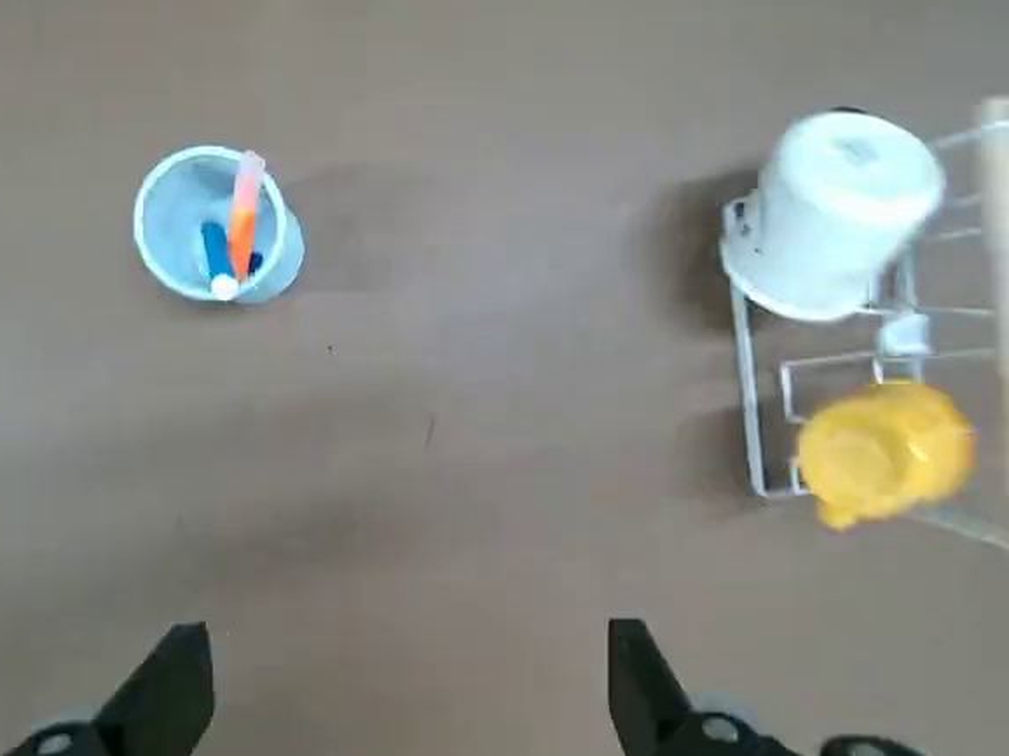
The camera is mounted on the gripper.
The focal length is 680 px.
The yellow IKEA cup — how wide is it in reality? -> 0.069 metres.
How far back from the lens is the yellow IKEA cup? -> 0.364 metres.
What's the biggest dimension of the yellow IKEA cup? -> 0.099 metres.
